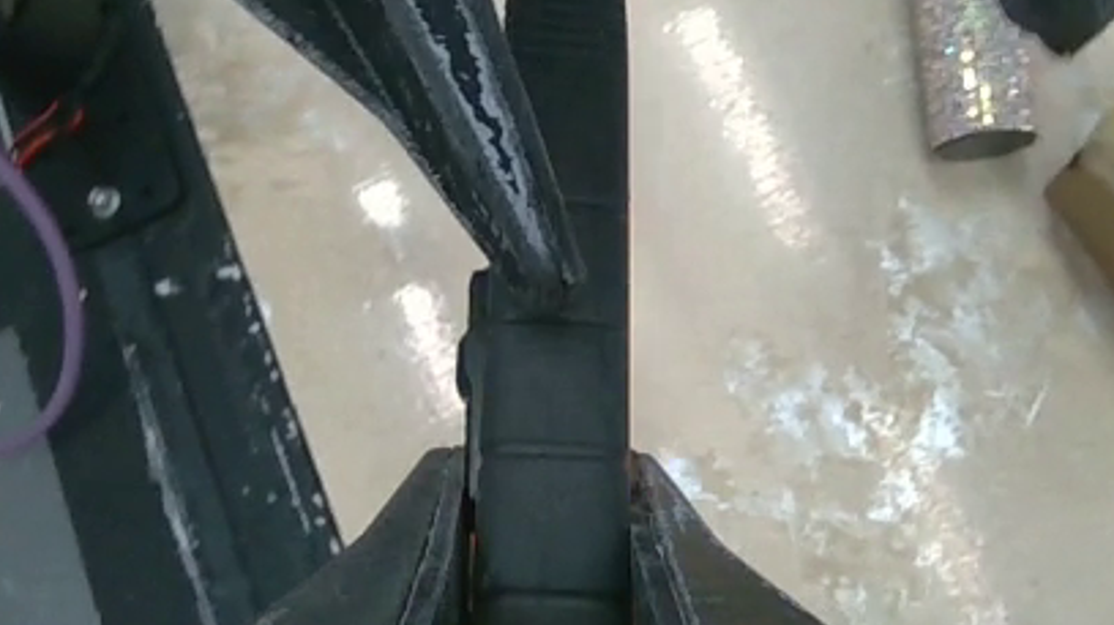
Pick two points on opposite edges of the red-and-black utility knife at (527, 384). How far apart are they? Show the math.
True span ≈ 1.8 cm
Edges: (462, 385), (626, 384)
Span in the image = √((626 - 462)² + (385 - 384)²) = 164 px
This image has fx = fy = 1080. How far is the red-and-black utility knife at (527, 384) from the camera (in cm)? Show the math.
Distance from the camera = focal length · true span / span in the image = 1080 · 1.8 / 164 = 11.9 cm
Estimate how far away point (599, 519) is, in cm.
11.3
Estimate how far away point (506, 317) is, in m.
0.12
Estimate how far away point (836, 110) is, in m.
0.44
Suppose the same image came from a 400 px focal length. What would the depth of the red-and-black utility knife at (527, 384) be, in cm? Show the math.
Distance from the camera = focal length · true span / span in the image = 400 · 1.8 / 164 = 4.4 cm
